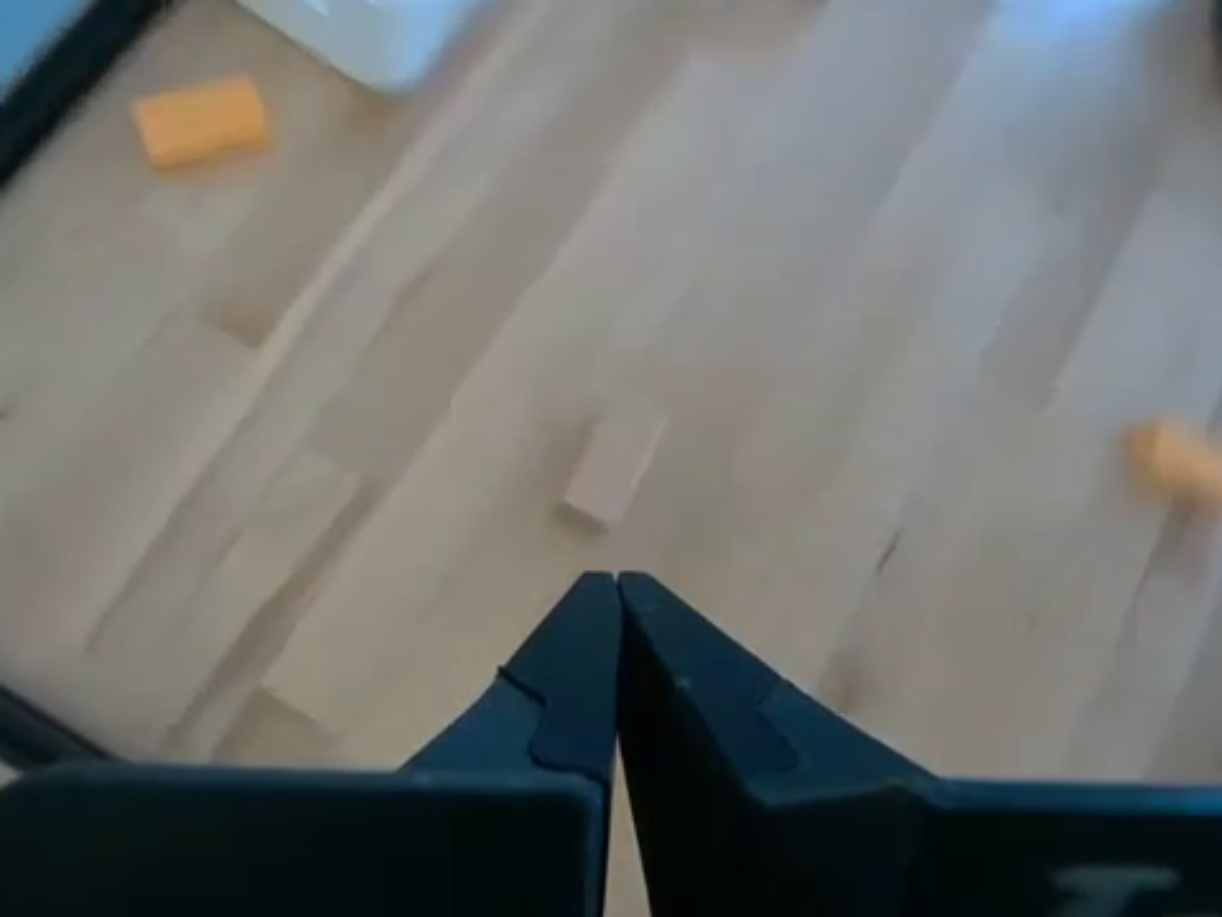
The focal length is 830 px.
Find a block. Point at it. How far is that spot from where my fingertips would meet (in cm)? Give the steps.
Where the fingertips would meet: pixel (616, 612), depth ~ 11.0 cm
Block: pixel (202, 123), depth ~ 42.0 cm
Ahead = object depth - fingertip depth = 42.0 - 11.0 = 31.0 cm
Right of the fingertips ~ -18.3 cm
Down from the fingertips ~ -19.5 cm
Distance = sqrt(ahead**2 + right**2 + down**2) = sqrt(31.0**2 + (-18.3)**2 + (-19.5)**2) = 40.9 cm
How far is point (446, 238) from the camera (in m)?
0.440
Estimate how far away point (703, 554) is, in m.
0.431
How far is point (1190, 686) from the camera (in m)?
0.461
